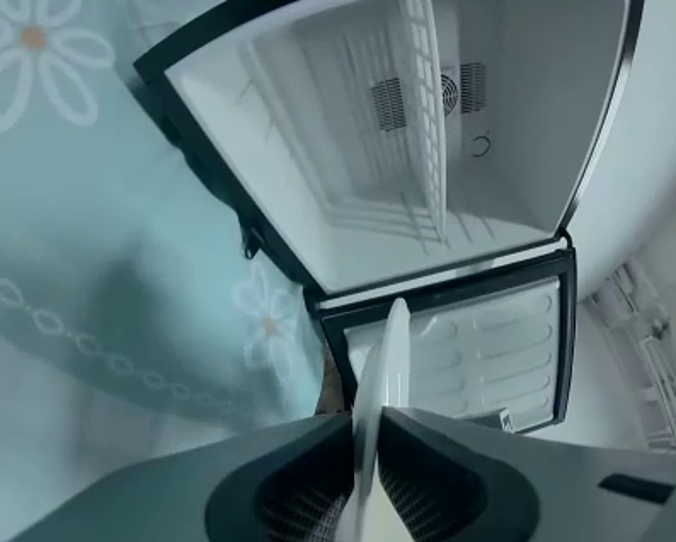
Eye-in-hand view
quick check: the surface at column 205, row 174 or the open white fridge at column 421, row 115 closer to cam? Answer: The surface at column 205, row 174 is closest.
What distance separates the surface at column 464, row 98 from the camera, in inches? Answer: Close to 14.0 inches.
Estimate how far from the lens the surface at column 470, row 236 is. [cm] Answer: Its depth is about 39.2 centimeters.
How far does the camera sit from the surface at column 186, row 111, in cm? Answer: Looks like 18.6 centimeters.
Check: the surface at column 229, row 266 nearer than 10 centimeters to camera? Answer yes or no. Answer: No
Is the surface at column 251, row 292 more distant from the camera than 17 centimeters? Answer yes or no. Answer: Yes
